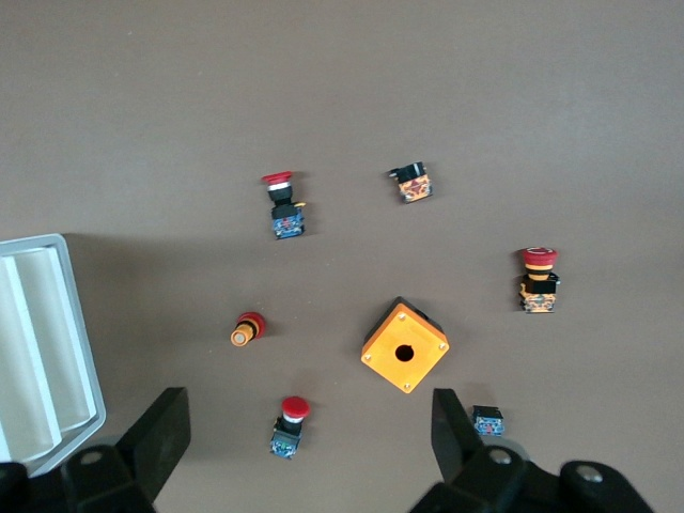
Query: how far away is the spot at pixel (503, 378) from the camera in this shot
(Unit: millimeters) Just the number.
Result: 540
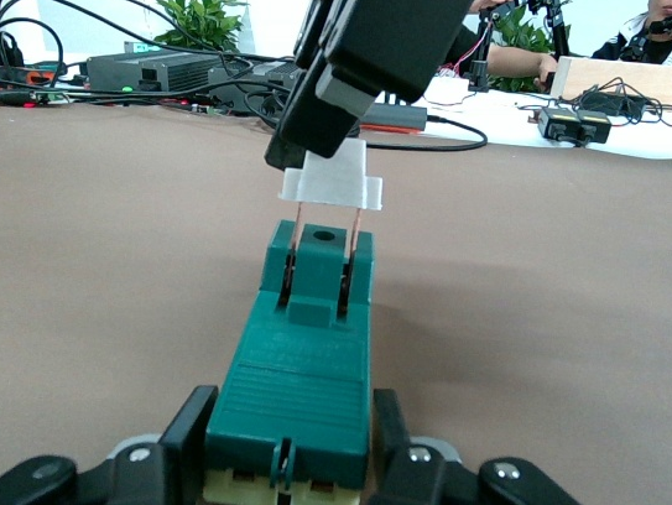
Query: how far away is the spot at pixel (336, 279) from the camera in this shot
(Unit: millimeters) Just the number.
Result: 178
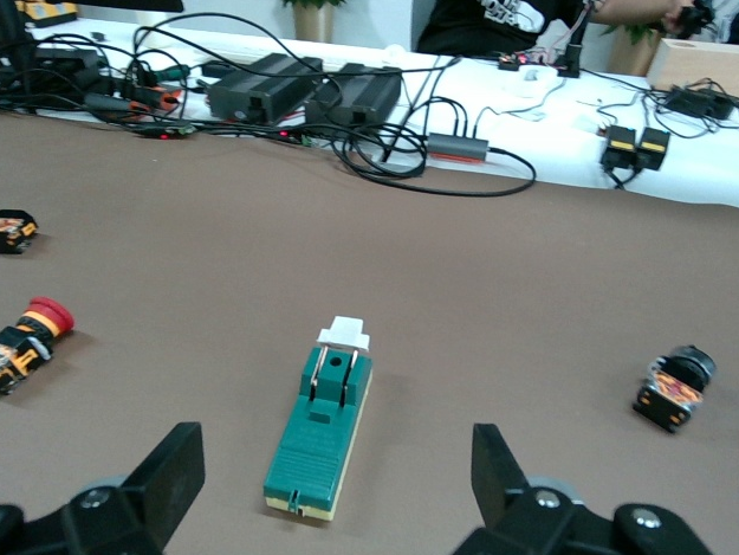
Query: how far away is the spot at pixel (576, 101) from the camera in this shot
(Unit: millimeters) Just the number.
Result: 974
